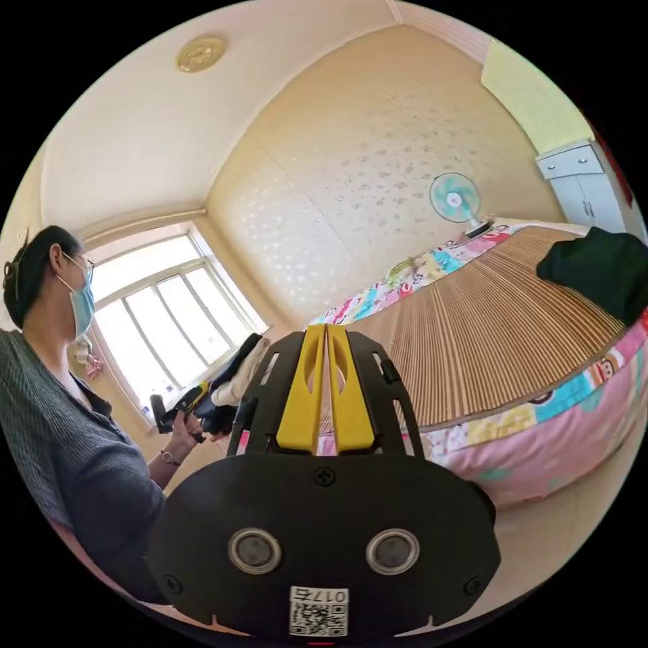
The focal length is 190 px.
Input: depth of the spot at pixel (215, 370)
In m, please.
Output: 1.808
